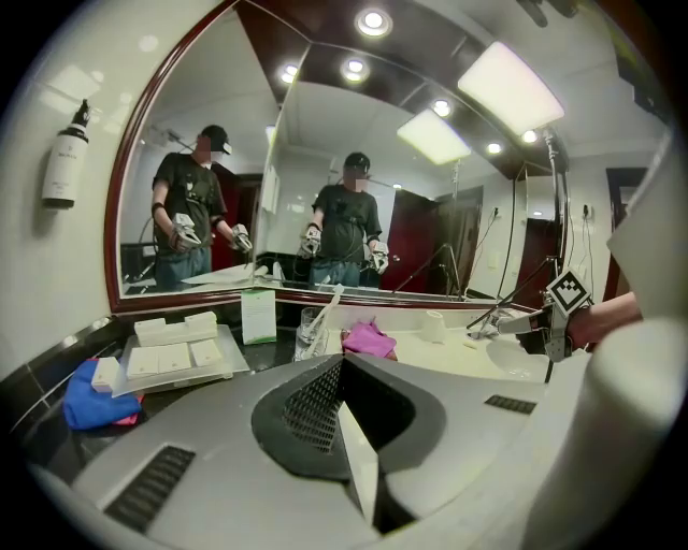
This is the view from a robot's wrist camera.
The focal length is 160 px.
How far is the spot at pixel [305, 190] from where the picture was taken in meters? Leave out the unit. -> 1.73
which of the spot at pixel [481, 273] and the spot at pixel [441, 143] does the camera see from farther away -> spot at pixel [481, 273]
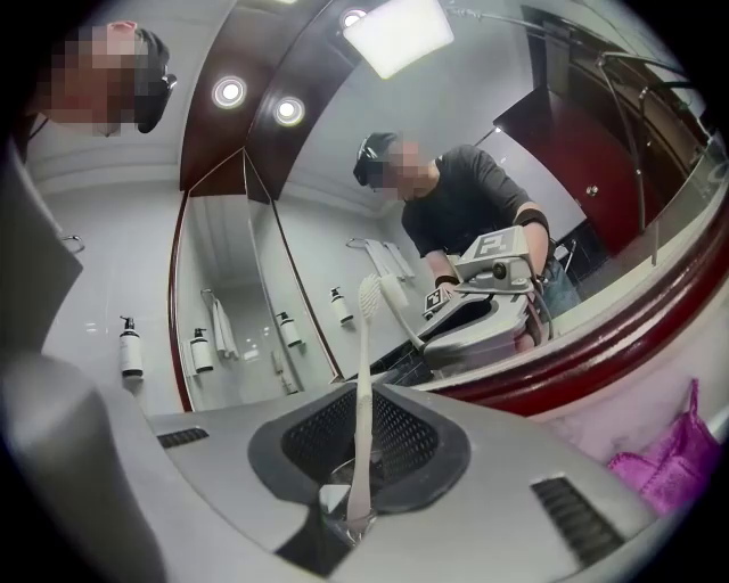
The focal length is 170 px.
How far is the spot at pixel [256, 279] from where the picture was taken in meters? Leave out the unit. -> 1.75
which of the spot at pixel [358, 260] and the spot at pixel [371, 362] does the camera see from farther away -> spot at pixel [358, 260]
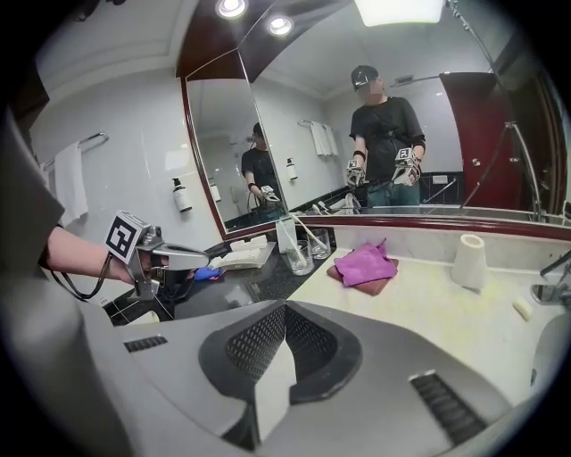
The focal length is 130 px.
How far is the spot at pixel [189, 245] from where the picture was taken in meters? Leave out the unit. -> 0.60
which of the spot at pixel [349, 138] and the spot at pixel [373, 249] does the camera see from farther away -> spot at pixel [349, 138]
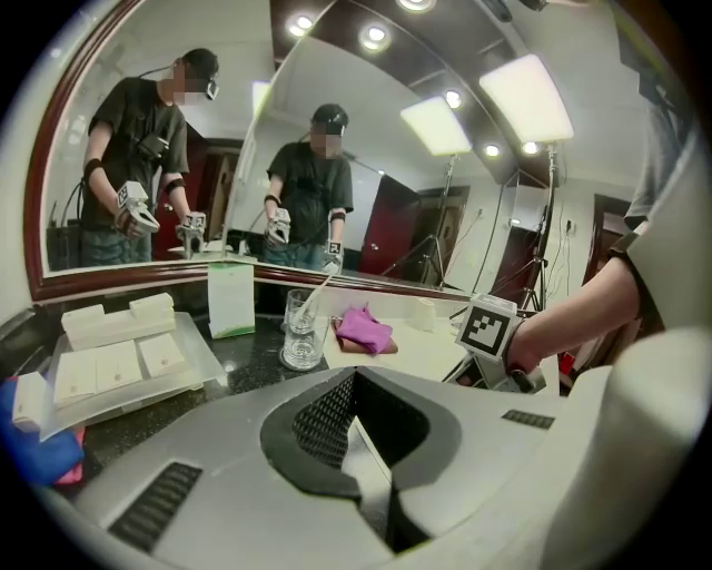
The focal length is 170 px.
How far is the spot at pixel [332, 322] from where the picture was taken in meters? Leave out the unit. -> 0.47
which of the spot at pixel [343, 360] and the spot at pixel [417, 224] does the camera see from farther away -> spot at pixel [417, 224]
